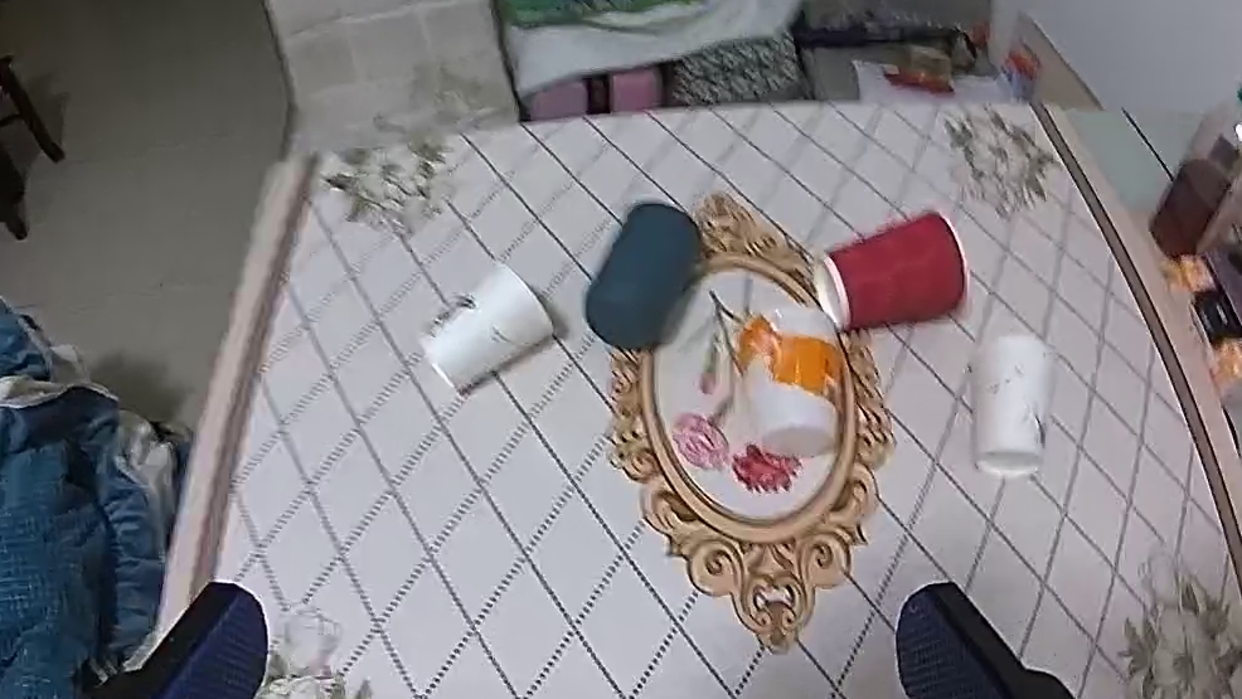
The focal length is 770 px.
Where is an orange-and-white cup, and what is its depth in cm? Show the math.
Location: (792, 355)
Edges: (779, 306), (809, 456)
Size in the image = sqrt((809 - 779)^2 + (456 - 306)^2) = 153 px
Actual size: about 11.0 cm
Distance = focal length * actual size / size in the image = 770 * 11.0 / 153 = 55.4 cm
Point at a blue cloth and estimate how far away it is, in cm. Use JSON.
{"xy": [8, 577], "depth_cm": 75.6}
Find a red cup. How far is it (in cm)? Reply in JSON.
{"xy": [897, 276], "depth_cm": 56.5}
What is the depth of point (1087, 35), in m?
1.006
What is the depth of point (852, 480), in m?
0.542
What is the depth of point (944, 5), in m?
1.287
